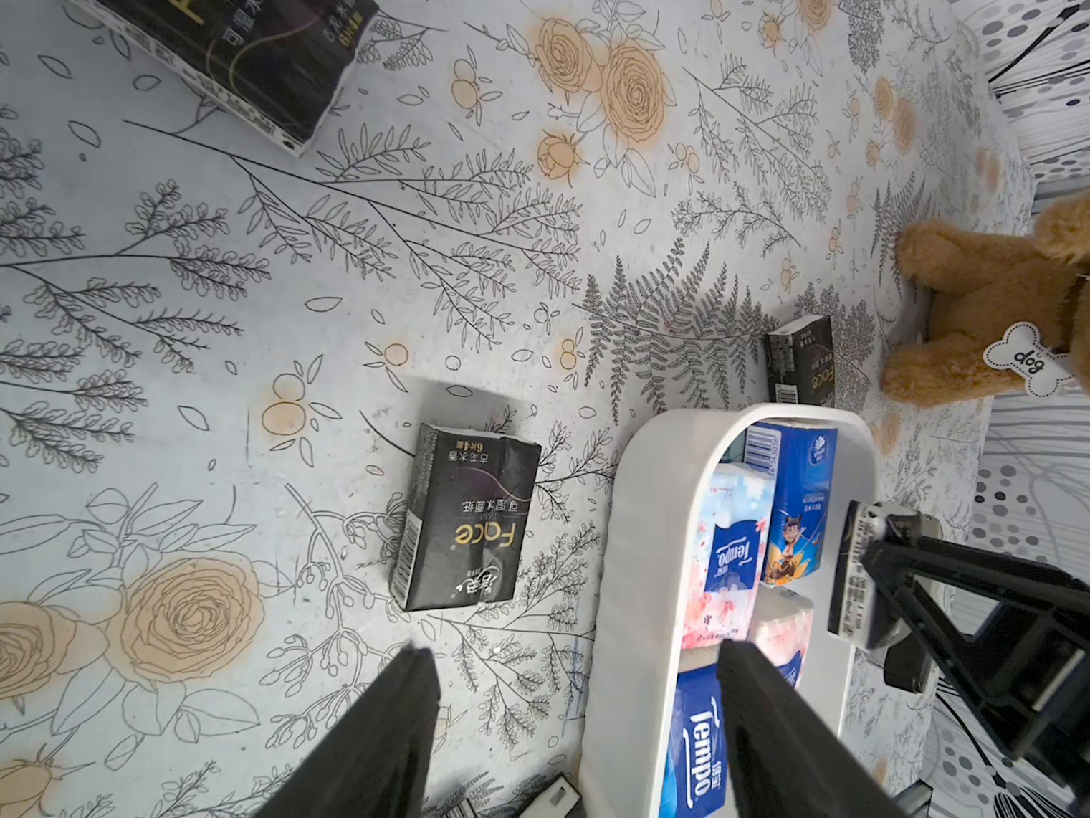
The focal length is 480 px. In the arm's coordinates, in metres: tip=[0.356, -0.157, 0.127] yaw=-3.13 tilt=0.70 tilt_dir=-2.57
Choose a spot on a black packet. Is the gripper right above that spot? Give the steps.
Black packet: at (471, 469)
Going straight down, the gripper lands at: (403, 507)
Gap right in the image ≈ 0.022 m
Gap up in the image ≈ 0.013 m
Image right, in the arm's axes = (cos(yaw), sin(yaw)) = (cos(-3.13), sin(-3.13)) = (-1.000, -0.012)
Image up, in the arm's axes = (-sin(yaw), cos(yaw)) = (0.012, -1.000)
Move = gap right × image right + gap up × image up = 0.022 × (-1.000, -0.012) + 0.013 × (0.012, -1.000) = (-0.022, -0.013) m
Goal = tip + move = (0.356, -0.157) + (-0.022, -0.013) = (0.334, -0.170) m
Distance to move = √((-0.022)² + (-0.013)²) = 0.026 m
Lined up (within 0.02 m)? 0.026 ≥ 0.02, so no
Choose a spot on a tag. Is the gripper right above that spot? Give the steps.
Tag: at (1021, 356)
Going straight down, the gripper lands at: (403, 507)
Gap right in the image ≈ 0.432 m
Gap up in the image ≈ 0.043 m
Image right, in the arm's axes = (cos(yaw), sin(yaw)) = (cos(-3.13), sin(-3.13)) = (-1.000, -0.012)
Image up, in the arm's axes = (-sin(yaw), cos(yaw)) = (0.012, -1.000)
Move = gap right × image right + gap up × image up = 0.432 × (-1.000, -0.012) + 0.043 × (0.012, -1.000) = (-0.431, -0.048) m
Goal = tip + move = (0.356, -0.157) + (-0.431, -0.048) = (-0.075, -0.205) m
Distance to move = √((-0.431)² + (-0.048)²) = 0.434 m
Lined up (within 0.02 m)? 0.434 ≥ 0.02, so no
